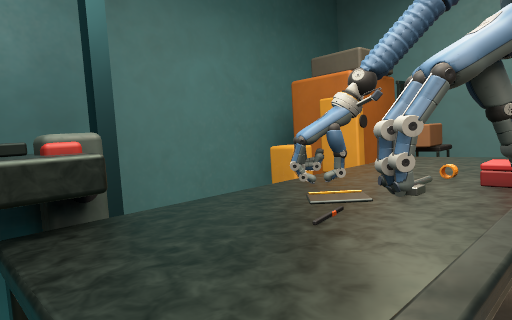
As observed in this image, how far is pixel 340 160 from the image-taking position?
96.7 centimetres

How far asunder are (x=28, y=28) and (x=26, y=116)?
817mm

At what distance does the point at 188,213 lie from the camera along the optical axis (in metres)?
1.183

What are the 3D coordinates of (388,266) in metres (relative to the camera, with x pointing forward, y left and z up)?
(0.635, -0.245, -0.197)

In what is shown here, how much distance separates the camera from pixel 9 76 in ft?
10.153

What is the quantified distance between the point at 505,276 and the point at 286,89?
5.355 meters

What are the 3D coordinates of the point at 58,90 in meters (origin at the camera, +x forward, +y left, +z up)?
(3.368, 1.935, 0.681)

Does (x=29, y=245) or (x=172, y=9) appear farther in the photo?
(x=172, y=9)

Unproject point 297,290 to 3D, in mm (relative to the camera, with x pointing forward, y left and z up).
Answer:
(561, -68, -213)

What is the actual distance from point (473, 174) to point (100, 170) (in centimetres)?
163.7

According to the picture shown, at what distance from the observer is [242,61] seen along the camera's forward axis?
5.015 meters

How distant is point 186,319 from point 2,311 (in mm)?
1086

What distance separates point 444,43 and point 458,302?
6001 millimetres

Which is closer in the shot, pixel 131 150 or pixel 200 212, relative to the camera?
pixel 200 212

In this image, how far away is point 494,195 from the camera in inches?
46.08

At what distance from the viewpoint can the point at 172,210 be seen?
4.095ft

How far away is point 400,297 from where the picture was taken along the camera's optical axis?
51.8 centimetres

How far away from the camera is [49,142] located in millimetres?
1144

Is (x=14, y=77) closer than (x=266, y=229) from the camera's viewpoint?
No

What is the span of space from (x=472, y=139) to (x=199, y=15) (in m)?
4.398

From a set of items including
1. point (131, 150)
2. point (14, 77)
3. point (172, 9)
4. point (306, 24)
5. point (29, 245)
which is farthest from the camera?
point (306, 24)

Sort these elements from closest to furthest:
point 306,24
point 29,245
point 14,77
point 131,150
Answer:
point 29,245 < point 14,77 < point 131,150 < point 306,24

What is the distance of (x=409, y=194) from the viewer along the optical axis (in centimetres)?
125.5
